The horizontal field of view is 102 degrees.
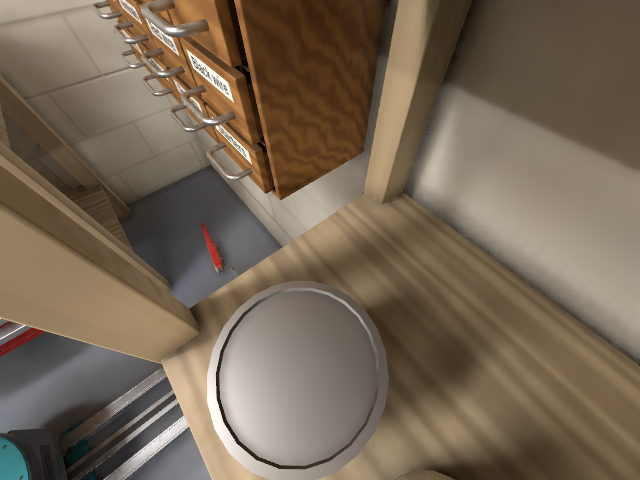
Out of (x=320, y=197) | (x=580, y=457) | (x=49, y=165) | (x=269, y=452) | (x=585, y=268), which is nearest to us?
(x=269, y=452)

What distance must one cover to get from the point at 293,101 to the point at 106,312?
0.253m

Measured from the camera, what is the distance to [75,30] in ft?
3.129

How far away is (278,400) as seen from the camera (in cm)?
14.6

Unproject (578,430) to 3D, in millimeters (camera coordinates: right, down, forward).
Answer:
(230, 169, 230)

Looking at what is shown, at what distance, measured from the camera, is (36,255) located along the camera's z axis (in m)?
0.127

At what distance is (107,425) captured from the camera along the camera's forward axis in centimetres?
92.5

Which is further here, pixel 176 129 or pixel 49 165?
pixel 176 129

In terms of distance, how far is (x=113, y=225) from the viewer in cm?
110.9

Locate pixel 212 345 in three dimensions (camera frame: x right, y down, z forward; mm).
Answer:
(-113, 111, 273)

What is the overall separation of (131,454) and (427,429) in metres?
1.129

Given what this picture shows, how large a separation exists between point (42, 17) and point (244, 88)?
4.099ft

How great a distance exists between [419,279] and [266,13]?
0.984ft

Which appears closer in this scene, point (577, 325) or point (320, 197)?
point (577, 325)

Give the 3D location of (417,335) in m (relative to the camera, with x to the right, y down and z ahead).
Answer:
(0.104, 0.102, 0.276)

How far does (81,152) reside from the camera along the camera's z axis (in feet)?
3.938

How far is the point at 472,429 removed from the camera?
9.12 inches

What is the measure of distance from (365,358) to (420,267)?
7.62 inches

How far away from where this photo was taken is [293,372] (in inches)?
6.04

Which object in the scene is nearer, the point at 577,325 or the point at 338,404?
the point at 338,404

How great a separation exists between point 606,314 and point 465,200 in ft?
0.596

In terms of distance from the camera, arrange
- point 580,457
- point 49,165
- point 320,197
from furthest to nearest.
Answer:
point 49,165 > point 320,197 > point 580,457

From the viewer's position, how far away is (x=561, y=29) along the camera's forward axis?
0.189m
